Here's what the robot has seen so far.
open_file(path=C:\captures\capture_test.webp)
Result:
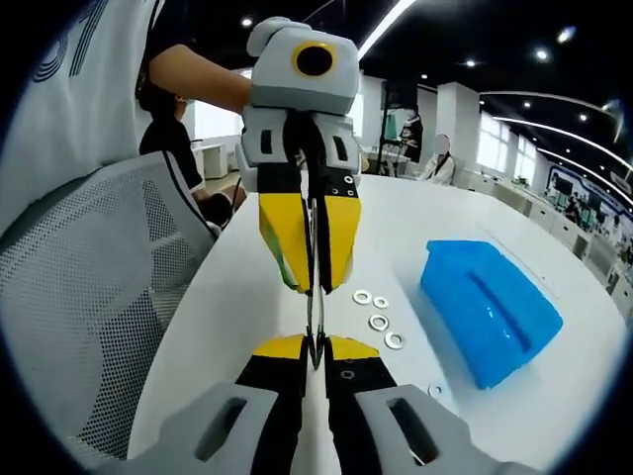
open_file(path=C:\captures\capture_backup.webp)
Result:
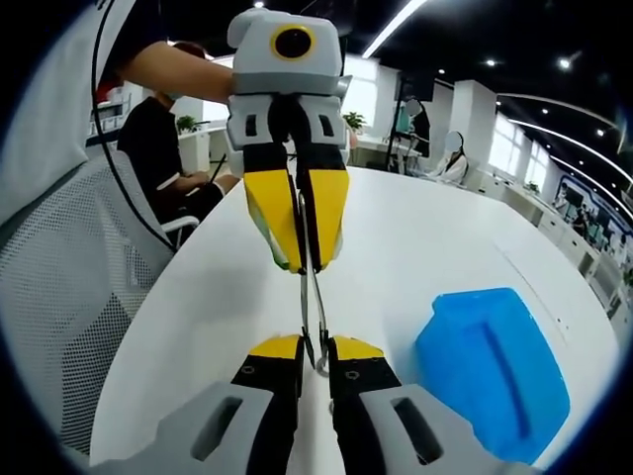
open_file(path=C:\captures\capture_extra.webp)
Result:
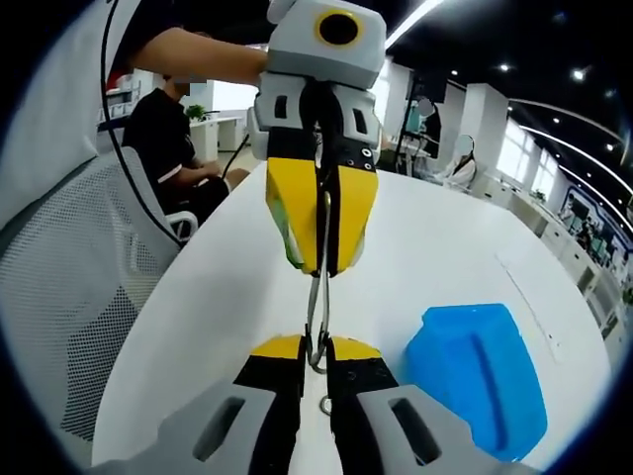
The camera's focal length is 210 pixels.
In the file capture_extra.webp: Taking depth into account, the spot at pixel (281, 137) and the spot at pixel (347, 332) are 17.1 centimetres apart.
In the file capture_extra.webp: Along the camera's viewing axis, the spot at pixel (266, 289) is 21.3 centimetres out.
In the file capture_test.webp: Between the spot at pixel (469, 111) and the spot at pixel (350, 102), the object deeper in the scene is the spot at pixel (469, 111).
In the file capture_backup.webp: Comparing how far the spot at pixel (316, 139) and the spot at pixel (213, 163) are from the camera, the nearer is the spot at pixel (316, 139).
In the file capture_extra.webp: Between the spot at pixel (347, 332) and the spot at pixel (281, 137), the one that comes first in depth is the spot at pixel (281, 137).
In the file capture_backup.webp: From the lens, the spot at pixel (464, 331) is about 16.2 centimetres away.
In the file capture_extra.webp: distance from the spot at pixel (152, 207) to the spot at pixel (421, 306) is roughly 35.0 centimetres
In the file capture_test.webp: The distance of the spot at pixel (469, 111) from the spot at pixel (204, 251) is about 480.8 centimetres.
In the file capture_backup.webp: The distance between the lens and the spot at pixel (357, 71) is 304.2 centimetres.
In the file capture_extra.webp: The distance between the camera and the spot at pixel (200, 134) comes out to 254.4 centimetres.
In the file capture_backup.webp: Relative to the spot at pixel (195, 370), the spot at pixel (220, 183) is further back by 67.3 centimetres.
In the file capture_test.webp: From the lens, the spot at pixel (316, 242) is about 10.4 centimetres away.
